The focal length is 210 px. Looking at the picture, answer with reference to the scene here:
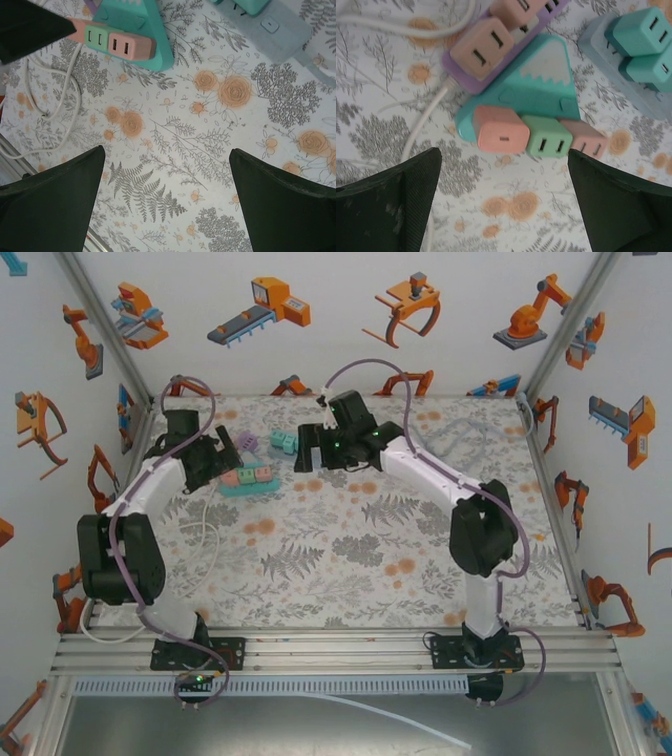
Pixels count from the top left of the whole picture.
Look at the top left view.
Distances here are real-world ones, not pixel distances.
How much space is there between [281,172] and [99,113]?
33.5 cm

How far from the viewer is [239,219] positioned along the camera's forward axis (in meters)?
0.28

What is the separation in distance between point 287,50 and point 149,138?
8.64 inches

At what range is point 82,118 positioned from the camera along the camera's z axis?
1.308 feet

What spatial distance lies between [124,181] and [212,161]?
6.65 inches

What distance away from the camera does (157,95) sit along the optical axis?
317 millimetres

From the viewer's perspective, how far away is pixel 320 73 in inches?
8.75

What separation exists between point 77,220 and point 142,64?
0.23 meters

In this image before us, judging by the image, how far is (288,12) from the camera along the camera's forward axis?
0.673 feet

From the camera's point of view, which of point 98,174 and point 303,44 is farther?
point 303,44

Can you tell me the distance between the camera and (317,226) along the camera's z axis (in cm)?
6.2

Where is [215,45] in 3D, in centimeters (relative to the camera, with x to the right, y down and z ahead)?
(6.0, -10.4, 26.9)

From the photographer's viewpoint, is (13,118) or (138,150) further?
(13,118)

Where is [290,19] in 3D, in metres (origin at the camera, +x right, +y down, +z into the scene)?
(0.122, -0.106, 0.205)

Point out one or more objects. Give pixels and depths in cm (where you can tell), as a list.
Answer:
- socket (131, 46): 23.3 cm
- white cable (78, 100)

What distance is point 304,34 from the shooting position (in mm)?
203

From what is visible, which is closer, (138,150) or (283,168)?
(283,168)

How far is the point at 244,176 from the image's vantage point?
0.12 m
